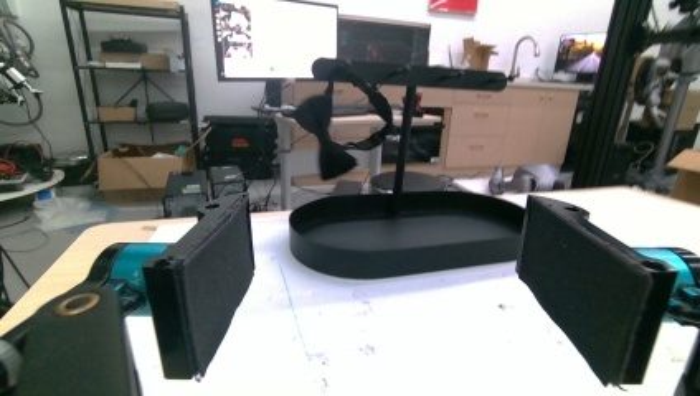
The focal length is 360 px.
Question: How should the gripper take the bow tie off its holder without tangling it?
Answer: Pinch the band gently and slide it off the bar's end.

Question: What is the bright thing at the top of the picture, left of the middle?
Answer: It is a monitor with its screen turned on.

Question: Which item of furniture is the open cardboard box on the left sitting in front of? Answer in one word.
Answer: Shelf

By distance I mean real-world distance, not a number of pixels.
Question: what is distance between pixel (291,301) and pixel (154,226)
Answer: 9.9 inches.

